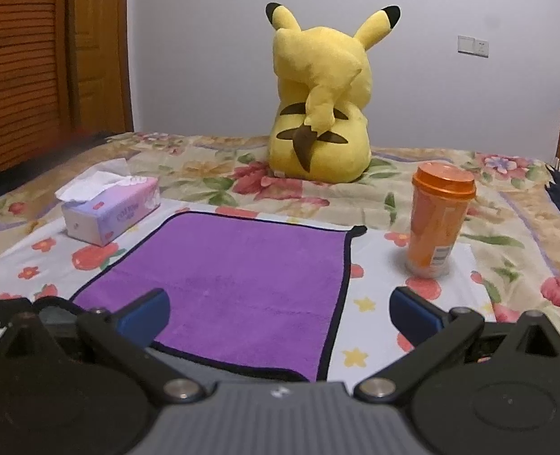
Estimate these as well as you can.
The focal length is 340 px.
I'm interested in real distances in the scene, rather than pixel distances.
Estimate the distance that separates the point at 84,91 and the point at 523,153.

242.2 cm.

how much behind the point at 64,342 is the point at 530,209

54.2 cm.

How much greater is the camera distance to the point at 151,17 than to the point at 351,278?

120.0 cm.

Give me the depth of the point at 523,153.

143.0 cm.

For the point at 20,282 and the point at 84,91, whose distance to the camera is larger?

The point at 84,91.

